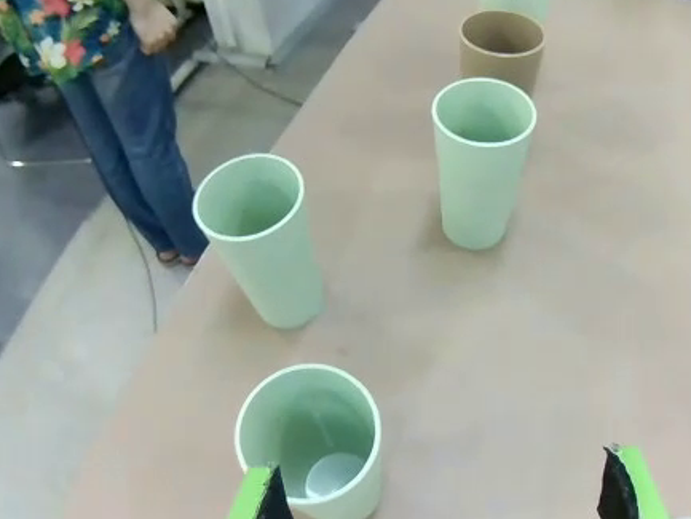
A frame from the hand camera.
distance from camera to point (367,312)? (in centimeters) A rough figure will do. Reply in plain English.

The camera sees point (367,312) at a depth of 56cm.

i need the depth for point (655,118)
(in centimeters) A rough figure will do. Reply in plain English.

Seen from the camera, point (655,118) lies at a depth of 67cm.

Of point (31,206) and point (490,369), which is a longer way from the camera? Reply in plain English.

Comparing point (31,206) with point (490,369), the object at greater depth is point (31,206).

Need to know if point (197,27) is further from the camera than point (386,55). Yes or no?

yes

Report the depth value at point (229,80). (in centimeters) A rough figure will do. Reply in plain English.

Point (229,80) appears at a camera distance of 228cm.

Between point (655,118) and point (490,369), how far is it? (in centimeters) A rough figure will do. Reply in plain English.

A straight line from point (490,369) to point (655,118) would be 43cm long.

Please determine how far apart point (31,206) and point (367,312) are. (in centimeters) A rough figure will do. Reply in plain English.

Point (367,312) lies at a distance from point (31,206) of about 201cm.

